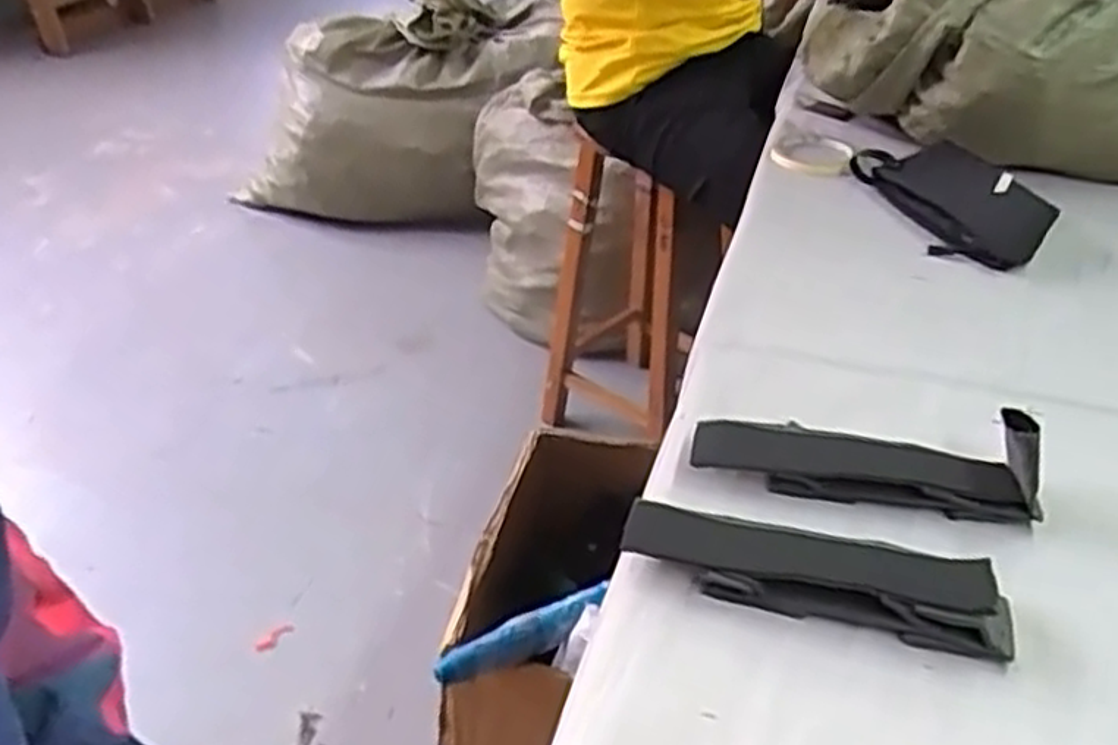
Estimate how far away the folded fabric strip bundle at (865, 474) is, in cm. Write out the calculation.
Opposite edges: (691, 465), (1040, 465)
Real span ≈ 20.8 cm
Span in pixels = 1040 - 691 = 349 px
Focal length ≈ 990 px
Distance = focal length × real span / span in pixels = 990 × 20.8 / 349 = 59.0 cm
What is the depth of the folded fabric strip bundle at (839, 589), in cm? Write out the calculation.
Opposite edges: (619, 545), (1011, 614)
Real span ≈ 20.6 cm
Span in pixels = √((1011 - 619)² + (614 - 545)²) = 398 px
Distance = focal length × real span / span in pixels = 990 × 20.6 / 398 = 51.2 cm
